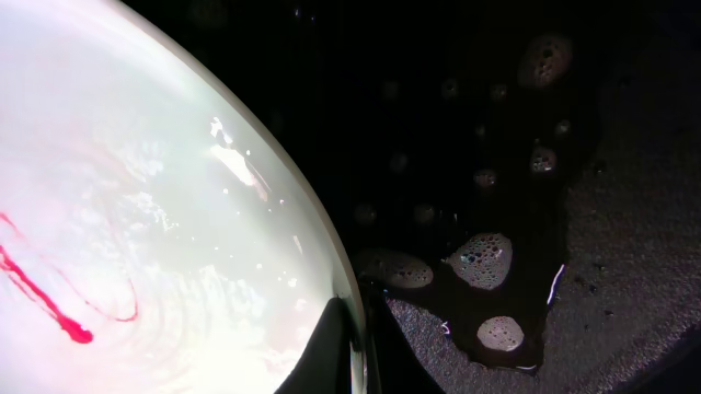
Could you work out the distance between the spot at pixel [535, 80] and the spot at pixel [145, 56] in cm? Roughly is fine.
~8 centimetres.
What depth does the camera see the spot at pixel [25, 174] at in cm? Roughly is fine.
~9 centimetres.
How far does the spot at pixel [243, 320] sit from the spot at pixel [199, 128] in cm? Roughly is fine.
~6 centimetres.
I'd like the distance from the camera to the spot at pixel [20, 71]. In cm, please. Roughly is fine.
~8 centimetres.
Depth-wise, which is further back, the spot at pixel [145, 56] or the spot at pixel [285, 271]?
The spot at pixel [285, 271].
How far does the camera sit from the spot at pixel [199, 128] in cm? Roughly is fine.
~8 centimetres.
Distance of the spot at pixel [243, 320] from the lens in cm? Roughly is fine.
~10 centimetres.
